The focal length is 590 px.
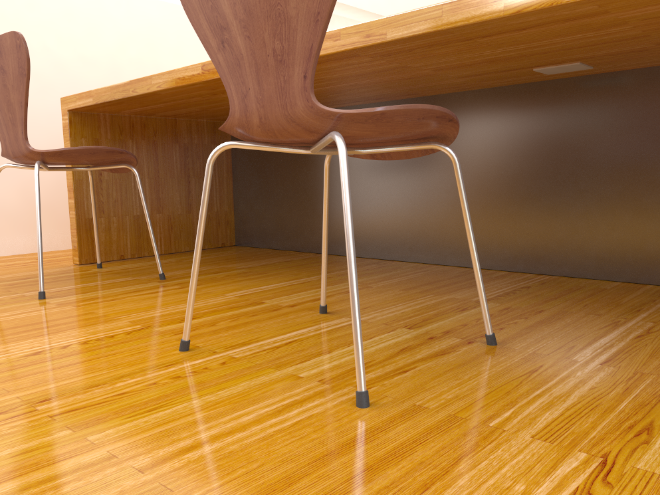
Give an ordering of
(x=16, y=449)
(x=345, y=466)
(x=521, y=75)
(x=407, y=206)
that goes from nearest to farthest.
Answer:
(x=345, y=466) < (x=16, y=449) < (x=521, y=75) < (x=407, y=206)

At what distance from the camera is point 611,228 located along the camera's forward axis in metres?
1.59

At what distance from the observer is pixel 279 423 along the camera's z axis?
72cm

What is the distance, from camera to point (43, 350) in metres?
1.07

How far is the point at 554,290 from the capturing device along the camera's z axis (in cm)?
151

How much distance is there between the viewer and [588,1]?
2.98ft

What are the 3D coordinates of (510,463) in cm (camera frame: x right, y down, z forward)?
(19, 22, 61)

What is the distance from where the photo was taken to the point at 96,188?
2.20 metres

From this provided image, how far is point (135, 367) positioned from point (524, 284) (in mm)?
1056

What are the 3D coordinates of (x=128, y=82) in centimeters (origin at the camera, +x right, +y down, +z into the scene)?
(-62, -51, 181)

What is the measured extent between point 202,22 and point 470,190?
3.75 ft

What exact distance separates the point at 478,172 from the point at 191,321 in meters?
1.13

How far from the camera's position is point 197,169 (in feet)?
8.27

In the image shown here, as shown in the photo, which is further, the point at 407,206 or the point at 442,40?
the point at 407,206

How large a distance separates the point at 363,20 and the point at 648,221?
3.39 m

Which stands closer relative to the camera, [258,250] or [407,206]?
[407,206]

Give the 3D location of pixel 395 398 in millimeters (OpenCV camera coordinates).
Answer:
(89, 204, 795)

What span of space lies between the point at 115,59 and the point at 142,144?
763mm

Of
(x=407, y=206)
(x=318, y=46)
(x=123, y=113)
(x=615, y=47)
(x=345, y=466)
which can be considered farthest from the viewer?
(x=123, y=113)

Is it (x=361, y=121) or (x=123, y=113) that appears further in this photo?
(x=123, y=113)

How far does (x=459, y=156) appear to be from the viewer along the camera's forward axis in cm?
188

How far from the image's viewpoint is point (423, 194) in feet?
6.52

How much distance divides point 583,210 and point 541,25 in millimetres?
734
